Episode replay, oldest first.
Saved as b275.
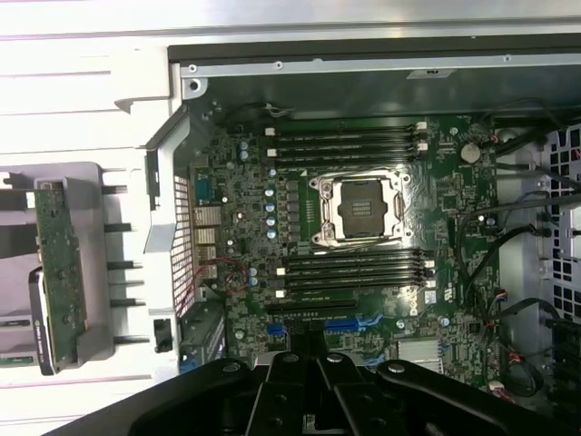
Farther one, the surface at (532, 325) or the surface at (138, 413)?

surface at (532, 325)

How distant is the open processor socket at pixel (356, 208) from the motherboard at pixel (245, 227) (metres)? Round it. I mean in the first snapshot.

0.11

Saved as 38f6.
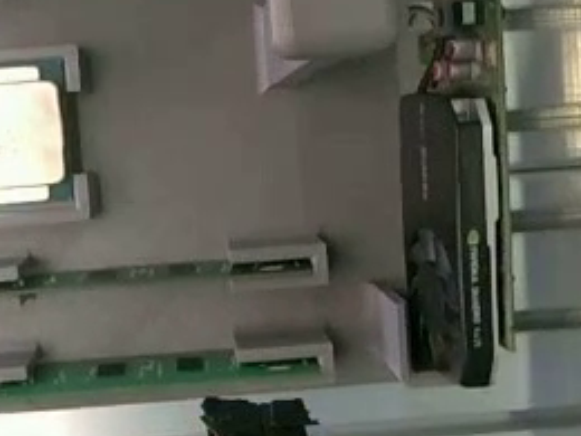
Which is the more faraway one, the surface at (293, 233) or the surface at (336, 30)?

surface at (293, 233)

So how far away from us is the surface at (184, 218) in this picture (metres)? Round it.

0.33

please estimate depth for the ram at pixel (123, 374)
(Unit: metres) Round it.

0.32

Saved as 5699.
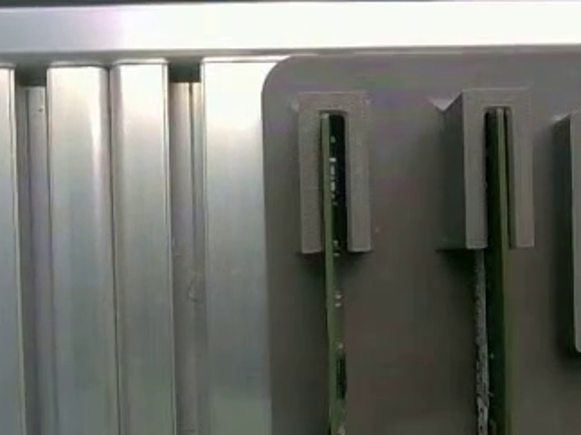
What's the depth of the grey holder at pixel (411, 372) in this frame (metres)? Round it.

0.18

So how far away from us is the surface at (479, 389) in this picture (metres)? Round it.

0.17

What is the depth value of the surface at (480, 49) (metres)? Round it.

0.19

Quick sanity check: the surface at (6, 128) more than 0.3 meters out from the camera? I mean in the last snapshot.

no

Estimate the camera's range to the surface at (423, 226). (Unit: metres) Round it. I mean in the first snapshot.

0.36

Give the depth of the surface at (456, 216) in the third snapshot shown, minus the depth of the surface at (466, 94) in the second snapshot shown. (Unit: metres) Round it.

-0.12

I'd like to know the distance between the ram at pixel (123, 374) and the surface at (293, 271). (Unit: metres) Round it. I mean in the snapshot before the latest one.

0.07

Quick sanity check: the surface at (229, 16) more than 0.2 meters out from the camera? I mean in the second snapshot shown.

yes

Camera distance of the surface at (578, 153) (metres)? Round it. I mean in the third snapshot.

0.17

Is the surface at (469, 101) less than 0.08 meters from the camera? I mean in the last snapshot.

no

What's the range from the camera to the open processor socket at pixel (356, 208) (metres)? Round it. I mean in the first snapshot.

0.36

